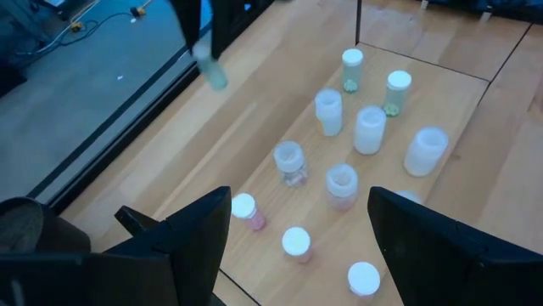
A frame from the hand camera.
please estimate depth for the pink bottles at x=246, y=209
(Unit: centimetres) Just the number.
28.5
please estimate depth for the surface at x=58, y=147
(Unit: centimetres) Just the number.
180.7
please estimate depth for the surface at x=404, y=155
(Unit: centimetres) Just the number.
34.7
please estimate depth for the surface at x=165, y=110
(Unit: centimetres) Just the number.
52.9
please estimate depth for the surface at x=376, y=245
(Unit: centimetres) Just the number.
30.1
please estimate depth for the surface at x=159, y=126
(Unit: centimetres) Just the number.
51.0
